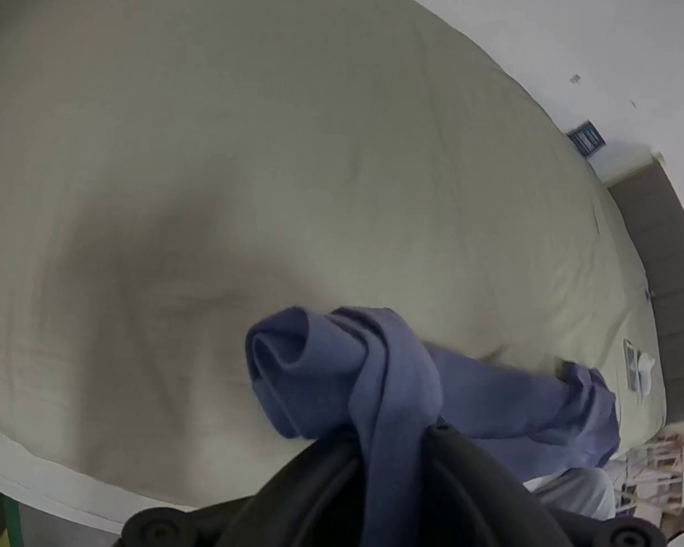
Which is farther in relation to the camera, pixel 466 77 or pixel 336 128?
pixel 466 77

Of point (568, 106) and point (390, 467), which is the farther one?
point (568, 106)

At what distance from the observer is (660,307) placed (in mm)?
733

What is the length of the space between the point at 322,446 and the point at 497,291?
1.108 feet

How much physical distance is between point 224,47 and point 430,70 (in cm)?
38.4

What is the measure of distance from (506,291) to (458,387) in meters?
0.18

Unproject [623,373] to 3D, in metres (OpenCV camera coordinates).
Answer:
(0.679, 0.250, 0.536)

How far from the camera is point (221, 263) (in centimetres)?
22.4

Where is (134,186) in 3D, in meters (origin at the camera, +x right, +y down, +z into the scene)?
(-0.161, -0.065, 0.207)

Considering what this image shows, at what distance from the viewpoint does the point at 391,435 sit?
0.09 metres

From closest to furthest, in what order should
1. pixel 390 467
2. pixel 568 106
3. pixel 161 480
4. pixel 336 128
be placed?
pixel 390 467 < pixel 161 480 < pixel 336 128 < pixel 568 106

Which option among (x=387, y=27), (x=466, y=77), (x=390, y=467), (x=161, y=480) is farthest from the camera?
(x=466, y=77)

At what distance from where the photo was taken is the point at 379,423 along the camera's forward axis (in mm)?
90

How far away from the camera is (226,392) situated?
196 mm

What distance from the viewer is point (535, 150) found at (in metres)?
0.63

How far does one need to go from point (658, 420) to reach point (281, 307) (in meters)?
1.14

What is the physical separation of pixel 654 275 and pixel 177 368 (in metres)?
1.41

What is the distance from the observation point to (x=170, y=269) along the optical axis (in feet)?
0.67

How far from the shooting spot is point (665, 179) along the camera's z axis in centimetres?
81.0

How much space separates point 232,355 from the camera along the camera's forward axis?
206mm

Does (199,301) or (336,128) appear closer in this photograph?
(199,301)

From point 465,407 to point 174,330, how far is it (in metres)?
0.24

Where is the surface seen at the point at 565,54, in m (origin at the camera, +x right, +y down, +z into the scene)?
(0.743, -0.798, 0.743)
